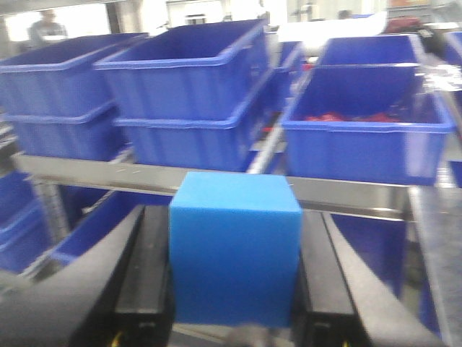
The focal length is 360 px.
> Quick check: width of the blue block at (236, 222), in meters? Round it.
0.03 meters, roughly.
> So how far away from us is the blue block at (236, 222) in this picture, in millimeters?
90 millimeters, roughly.
